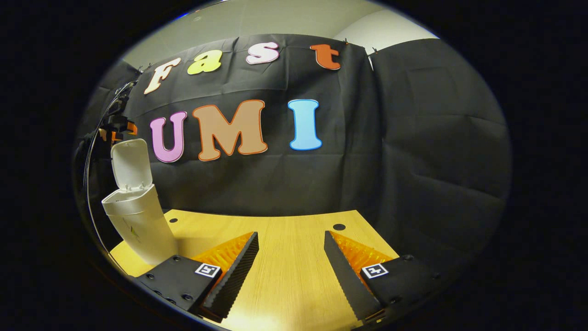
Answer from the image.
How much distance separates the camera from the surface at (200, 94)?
roughly 585 millimetres
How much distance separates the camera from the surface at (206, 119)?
roughly 633 millimetres
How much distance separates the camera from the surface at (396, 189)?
roughly 698 millimetres
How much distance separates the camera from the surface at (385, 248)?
roughly 399 millimetres
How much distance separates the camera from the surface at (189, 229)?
roughly 559 millimetres
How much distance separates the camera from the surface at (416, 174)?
roughly 554 millimetres
